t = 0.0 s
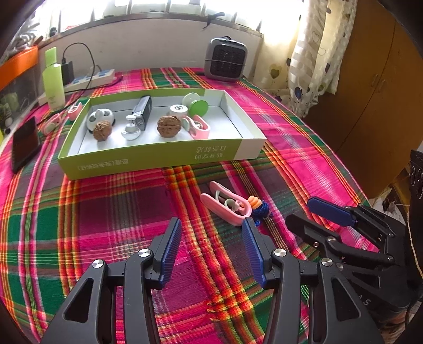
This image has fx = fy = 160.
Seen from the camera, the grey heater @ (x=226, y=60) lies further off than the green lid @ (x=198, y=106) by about 138 mm.
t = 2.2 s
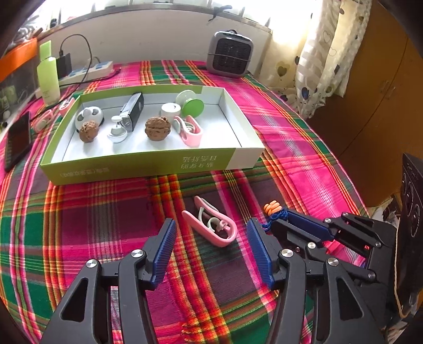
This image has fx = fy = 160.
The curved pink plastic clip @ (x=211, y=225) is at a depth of 135 mm.
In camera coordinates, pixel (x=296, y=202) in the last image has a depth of 180 mm.
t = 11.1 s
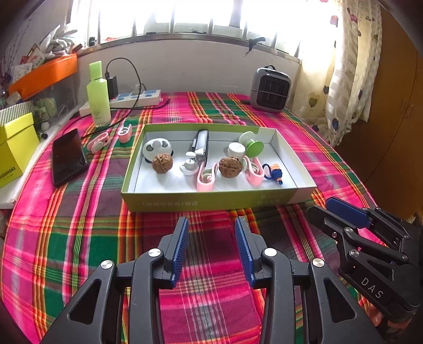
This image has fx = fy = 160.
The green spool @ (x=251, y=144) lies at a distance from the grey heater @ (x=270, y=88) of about 272 mm.
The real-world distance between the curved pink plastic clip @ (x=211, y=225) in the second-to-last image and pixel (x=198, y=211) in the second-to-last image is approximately 20 mm.
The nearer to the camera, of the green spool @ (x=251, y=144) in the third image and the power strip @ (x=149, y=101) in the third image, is the green spool.
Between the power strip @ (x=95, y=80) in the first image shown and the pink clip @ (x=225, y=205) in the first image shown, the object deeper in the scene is the power strip.
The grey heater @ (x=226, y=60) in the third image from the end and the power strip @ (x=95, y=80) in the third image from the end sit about 366 mm from each other.
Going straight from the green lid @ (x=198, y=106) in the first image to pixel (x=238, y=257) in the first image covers 209 mm.
